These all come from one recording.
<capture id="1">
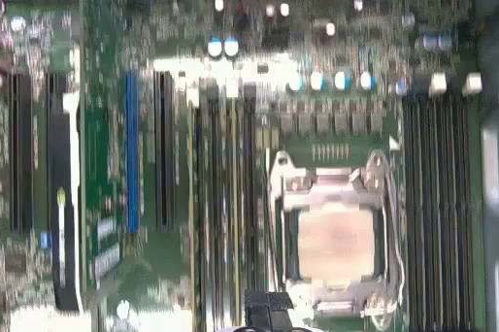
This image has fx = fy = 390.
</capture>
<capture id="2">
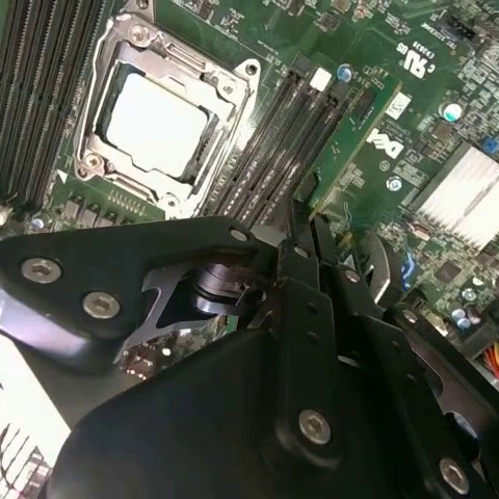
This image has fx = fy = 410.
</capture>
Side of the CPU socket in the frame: left.
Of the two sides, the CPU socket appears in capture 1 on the right.
